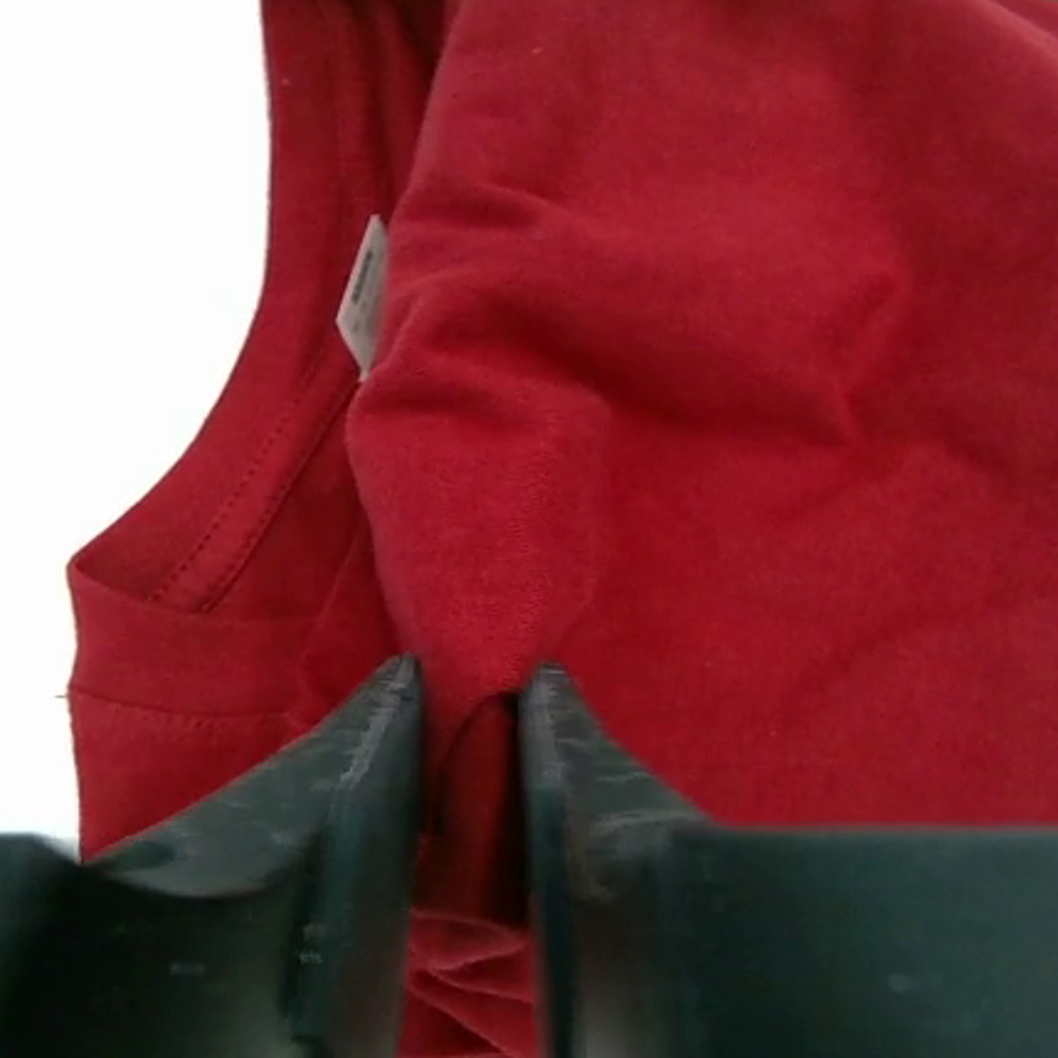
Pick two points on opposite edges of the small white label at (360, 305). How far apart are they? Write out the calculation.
Real size: about 2.7 cm
Edges: (354, 355), (372, 218)
Size in pixels = sqrt((372 - 354)^2 + (355 - 218)^2) = 138 px
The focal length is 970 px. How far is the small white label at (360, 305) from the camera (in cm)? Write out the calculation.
Distance = focal length * real size / size in pixels = 970 * 2.7 / 138 = 19.0 cm
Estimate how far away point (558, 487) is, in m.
0.163
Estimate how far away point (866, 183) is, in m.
0.202
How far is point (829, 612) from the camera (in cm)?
18.6
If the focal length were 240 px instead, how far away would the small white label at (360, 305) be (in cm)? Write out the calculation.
Distance = focal length * real size / size in pixels = 240 * 2.7 / 138 = 4.7 cm
